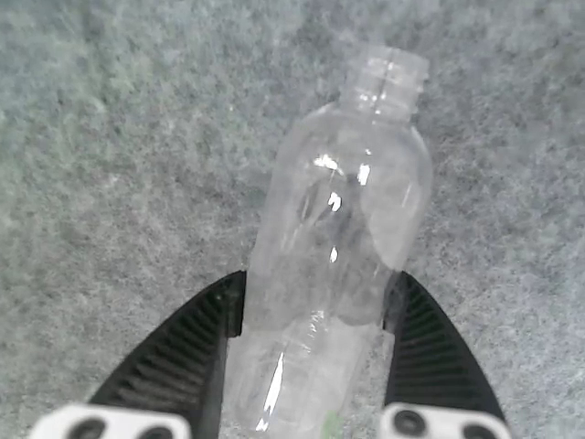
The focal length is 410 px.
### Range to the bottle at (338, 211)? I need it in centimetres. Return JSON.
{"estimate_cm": 12.4}

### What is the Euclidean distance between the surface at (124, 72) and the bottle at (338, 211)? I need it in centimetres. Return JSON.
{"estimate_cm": 7.1}

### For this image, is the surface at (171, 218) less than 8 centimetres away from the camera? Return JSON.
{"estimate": false}

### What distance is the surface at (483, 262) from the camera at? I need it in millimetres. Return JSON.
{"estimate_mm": 146}

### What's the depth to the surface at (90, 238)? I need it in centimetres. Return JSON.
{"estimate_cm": 13.2}

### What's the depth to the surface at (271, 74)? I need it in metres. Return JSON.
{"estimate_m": 0.116}

